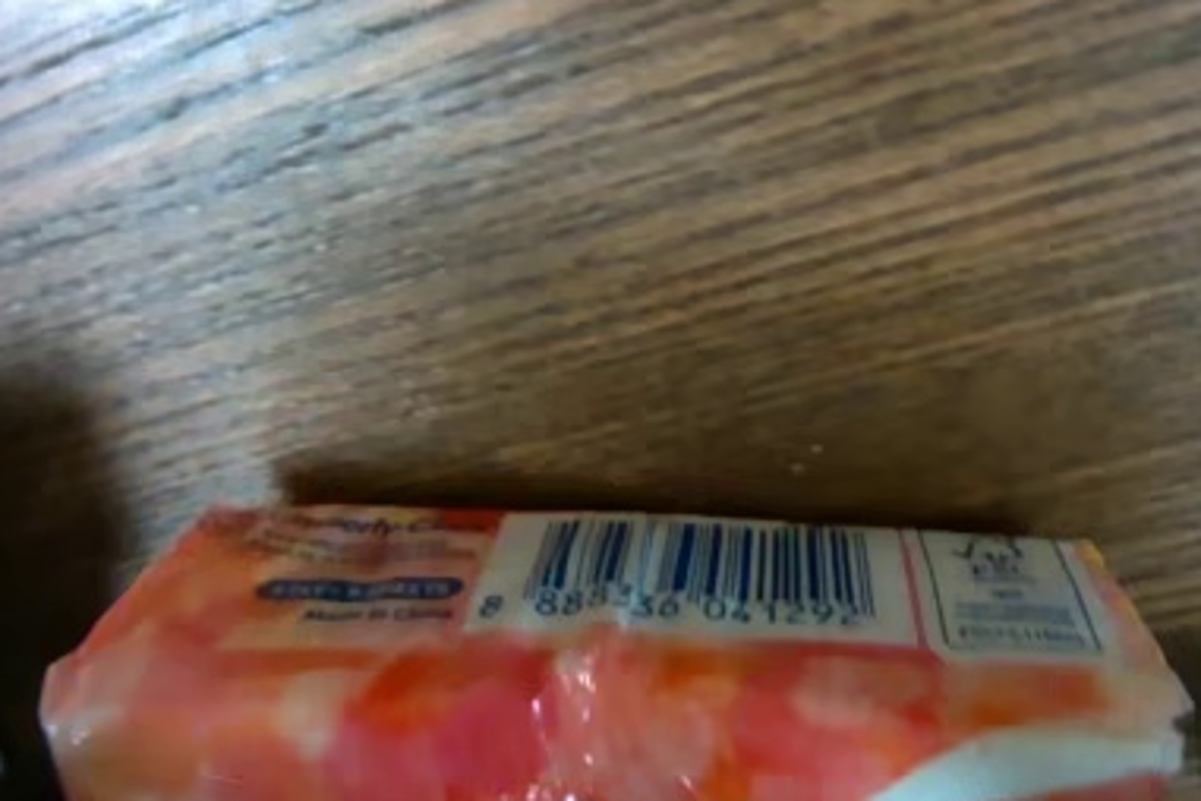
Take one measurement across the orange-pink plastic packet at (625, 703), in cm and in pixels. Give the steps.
Physical size: about 7.4 cm
Opposite edges: (42, 703), (1186, 703)
Size in the image = 1186 - 42 = 1144 px
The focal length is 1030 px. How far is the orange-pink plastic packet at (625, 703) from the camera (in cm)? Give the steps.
Depth = focal length * physical size / size in the image = 1030 * 7.4 / 1144 = 6.7 cm
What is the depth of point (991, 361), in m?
0.082
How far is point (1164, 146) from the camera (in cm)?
7.4
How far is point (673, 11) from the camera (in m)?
0.073
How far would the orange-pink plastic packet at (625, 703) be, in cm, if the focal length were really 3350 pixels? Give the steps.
Depth = focal length * physical size / size in the image = 3350 * 7.4 / 1144 = 21.7 cm
